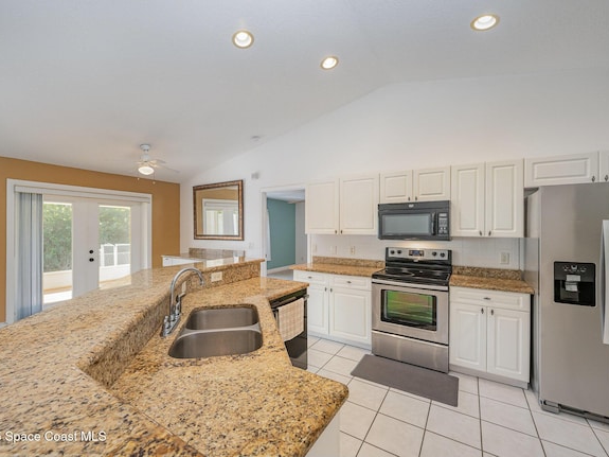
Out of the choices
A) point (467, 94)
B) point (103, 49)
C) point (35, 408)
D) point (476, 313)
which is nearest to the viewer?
point (35, 408)

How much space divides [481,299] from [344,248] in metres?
1.67

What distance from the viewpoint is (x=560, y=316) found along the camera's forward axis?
2.04 metres

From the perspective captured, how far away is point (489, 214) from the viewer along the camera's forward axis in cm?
259

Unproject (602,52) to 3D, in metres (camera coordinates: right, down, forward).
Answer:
(2.43, -1.44, 2.23)

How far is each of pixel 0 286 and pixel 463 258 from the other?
5.73 meters

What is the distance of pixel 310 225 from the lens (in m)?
3.58

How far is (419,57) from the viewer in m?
2.62

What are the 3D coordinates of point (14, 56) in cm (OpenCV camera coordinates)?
(-217, -128, 198)

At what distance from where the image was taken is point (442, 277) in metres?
2.77

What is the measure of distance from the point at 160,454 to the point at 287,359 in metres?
0.64

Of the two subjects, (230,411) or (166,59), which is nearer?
(230,411)

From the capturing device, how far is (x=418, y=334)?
2.72 meters

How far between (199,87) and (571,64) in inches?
136

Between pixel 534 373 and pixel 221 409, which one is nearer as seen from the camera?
pixel 221 409

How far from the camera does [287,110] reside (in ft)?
11.4

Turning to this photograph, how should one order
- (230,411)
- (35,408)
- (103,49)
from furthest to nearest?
(103,49) → (230,411) → (35,408)

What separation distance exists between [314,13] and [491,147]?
2.21m

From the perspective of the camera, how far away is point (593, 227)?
196 centimetres

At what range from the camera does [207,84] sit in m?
2.67

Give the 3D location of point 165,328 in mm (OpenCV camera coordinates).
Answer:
(-681, 488, 1309)

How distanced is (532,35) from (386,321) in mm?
2747

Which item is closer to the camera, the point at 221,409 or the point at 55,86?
the point at 221,409
